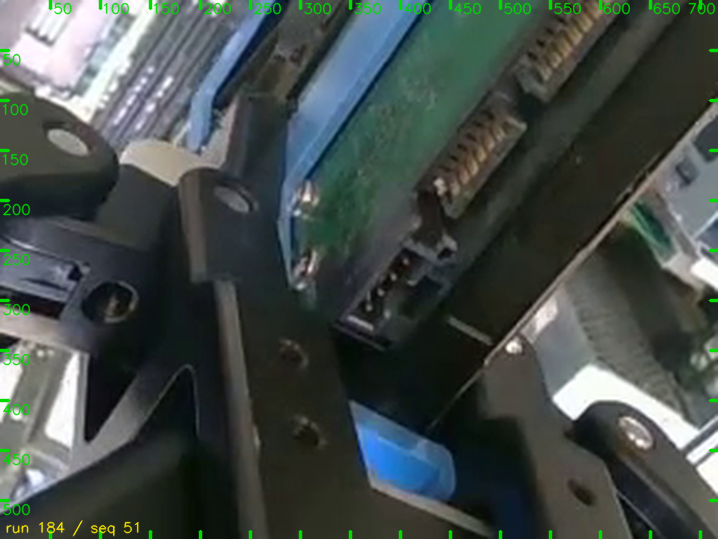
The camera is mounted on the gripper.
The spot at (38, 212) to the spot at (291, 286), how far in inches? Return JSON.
{"answer_in": 1}
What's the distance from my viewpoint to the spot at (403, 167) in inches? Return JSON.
{"answer_in": 4}
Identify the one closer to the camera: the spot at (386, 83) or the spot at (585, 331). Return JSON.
{"answer": "spot at (386, 83)"}
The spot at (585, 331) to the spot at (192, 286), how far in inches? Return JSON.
{"answer_in": 13}
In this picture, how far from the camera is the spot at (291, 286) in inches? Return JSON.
{"answer_in": 4}
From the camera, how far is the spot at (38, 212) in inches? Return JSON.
{"answer_in": 4}
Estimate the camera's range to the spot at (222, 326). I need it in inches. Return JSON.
{"answer_in": 3}
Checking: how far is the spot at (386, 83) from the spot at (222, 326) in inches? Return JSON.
{"answer_in": 2}
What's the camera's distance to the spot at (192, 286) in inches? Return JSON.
{"answer_in": 4}
